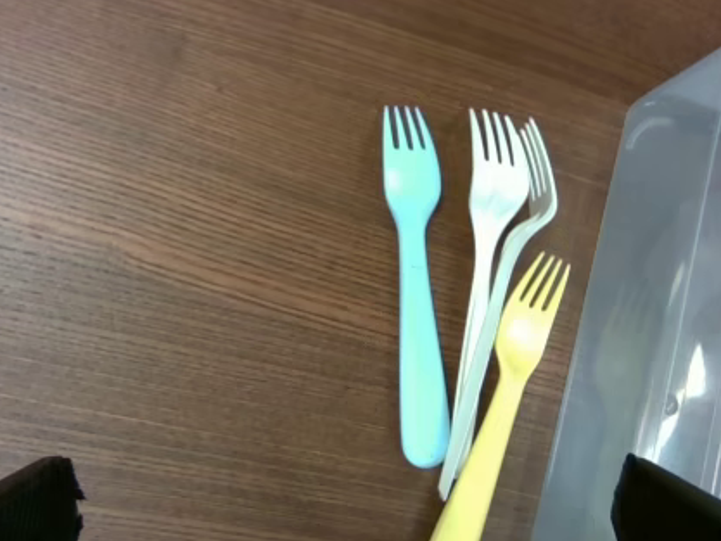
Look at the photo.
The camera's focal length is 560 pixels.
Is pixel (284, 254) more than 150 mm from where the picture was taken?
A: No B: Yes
B

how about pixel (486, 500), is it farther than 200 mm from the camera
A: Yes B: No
A

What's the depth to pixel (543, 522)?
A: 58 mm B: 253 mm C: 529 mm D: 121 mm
B

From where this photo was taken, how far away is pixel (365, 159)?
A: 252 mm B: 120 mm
A

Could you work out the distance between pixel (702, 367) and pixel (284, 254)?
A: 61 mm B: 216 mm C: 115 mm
B

